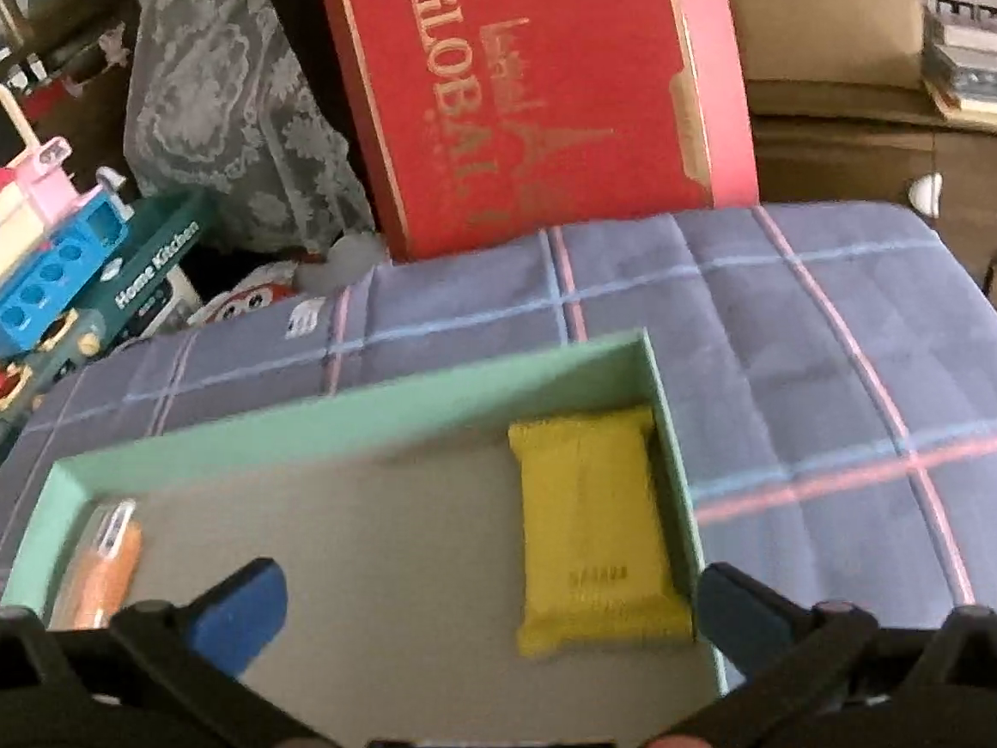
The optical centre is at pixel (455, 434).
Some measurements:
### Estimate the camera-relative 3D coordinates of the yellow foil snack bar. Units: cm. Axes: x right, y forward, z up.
4.3, 25.8, -5.1

